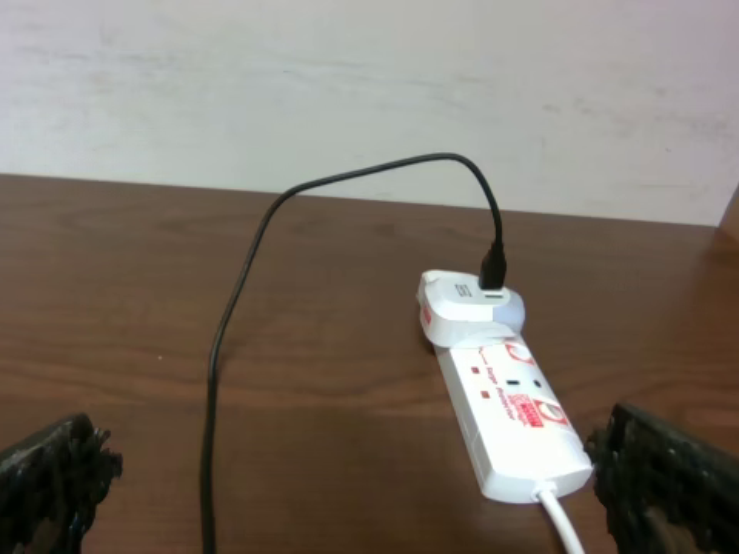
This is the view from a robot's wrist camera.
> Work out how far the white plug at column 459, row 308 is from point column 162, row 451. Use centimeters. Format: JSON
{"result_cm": 20.7}
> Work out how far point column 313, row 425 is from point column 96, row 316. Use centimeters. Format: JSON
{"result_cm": 19.6}
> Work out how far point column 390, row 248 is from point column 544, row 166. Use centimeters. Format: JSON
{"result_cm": 25.2}
